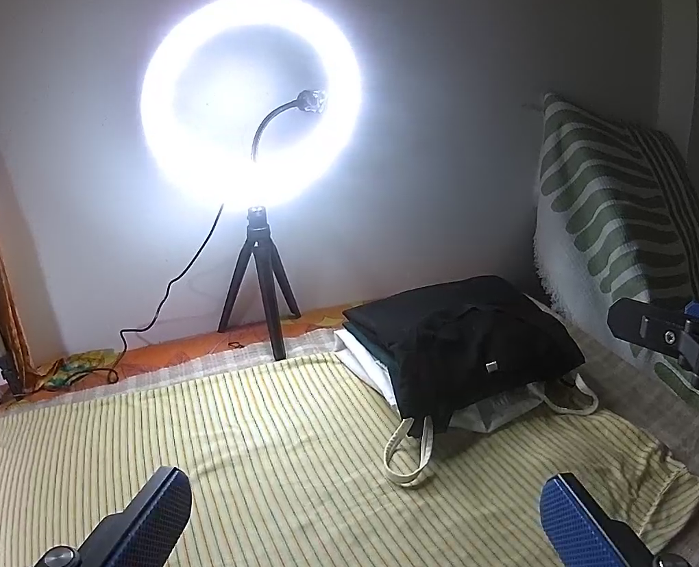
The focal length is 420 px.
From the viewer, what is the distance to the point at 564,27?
2.197 ft

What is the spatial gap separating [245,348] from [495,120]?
0.58m

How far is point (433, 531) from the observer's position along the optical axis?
311mm

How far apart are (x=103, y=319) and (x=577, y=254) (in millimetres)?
815

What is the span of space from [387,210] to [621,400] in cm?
46.6

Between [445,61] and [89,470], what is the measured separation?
757 millimetres

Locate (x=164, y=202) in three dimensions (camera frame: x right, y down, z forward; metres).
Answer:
(-0.252, -0.117, 0.534)

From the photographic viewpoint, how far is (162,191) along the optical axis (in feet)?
1.73

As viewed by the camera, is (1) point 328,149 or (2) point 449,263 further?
(2) point 449,263

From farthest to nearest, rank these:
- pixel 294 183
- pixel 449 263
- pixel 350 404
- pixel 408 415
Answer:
pixel 449 263
pixel 294 183
pixel 350 404
pixel 408 415

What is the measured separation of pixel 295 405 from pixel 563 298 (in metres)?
0.55

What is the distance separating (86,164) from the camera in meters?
0.47

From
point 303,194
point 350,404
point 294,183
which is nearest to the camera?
point 350,404

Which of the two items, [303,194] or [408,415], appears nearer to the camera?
[408,415]

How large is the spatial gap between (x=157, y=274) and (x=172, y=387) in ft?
0.56

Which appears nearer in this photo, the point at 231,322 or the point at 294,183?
the point at 294,183

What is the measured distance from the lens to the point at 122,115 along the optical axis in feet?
1.52

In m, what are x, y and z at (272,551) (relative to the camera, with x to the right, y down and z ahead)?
(-0.066, 0.218, 0.293)

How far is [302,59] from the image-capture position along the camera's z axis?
1.628 ft

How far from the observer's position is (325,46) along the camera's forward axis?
0.47 meters

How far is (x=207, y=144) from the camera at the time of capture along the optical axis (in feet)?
1.62

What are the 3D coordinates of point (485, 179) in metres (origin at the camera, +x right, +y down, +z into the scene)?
(0.250, -0.200, 0.746)

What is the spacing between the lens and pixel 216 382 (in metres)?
0.51
